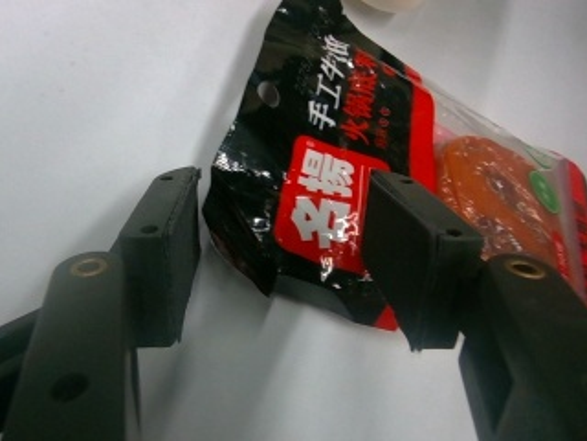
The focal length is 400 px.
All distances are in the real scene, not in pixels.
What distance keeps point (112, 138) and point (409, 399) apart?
4.40 inches

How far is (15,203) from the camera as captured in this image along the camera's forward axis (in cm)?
8.7

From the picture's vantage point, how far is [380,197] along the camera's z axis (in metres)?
0.088

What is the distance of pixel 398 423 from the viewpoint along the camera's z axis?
113 millimetres

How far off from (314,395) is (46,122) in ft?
0.329

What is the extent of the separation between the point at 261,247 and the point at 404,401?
0.062 metres

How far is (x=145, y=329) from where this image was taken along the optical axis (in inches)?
2.53

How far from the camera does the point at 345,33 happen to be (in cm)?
14.8

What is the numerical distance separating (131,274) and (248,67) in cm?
9.7

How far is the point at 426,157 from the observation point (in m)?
0.137

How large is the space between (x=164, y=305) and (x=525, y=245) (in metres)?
0.122

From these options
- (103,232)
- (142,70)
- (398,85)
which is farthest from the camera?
(398,85)

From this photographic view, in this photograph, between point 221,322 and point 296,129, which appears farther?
point 296,129

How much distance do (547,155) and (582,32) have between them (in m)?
0.169

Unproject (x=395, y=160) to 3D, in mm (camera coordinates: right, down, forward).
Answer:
(32, -19, 132)

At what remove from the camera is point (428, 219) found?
0.241ft

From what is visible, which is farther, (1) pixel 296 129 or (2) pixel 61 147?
(1) pixel 296 129

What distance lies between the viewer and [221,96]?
126 mm

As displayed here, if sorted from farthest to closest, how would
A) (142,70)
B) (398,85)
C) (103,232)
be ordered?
1. (398,85)
2. (142,70)
3. (103,232)

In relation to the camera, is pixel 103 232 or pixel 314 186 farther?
pixel 314 186

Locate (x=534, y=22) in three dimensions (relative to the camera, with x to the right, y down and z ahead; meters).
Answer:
(0.145, -0.119, 0.253)

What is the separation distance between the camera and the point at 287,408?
0.100 meters

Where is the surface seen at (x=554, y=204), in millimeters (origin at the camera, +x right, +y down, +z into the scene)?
(95, -6, 155)
